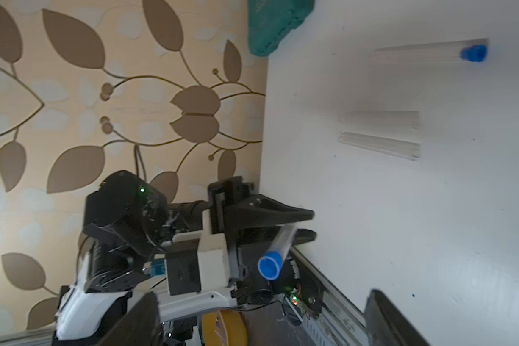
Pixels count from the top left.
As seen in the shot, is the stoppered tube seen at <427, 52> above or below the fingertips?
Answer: In the shot, the stoppered tube seen at <427, 52> is above the fingertips.
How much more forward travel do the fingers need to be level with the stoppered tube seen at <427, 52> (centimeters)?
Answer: Roughly 29.8 cm ahead of the tips.
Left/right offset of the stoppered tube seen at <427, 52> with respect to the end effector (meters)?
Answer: Close to 0.206 m to the right.
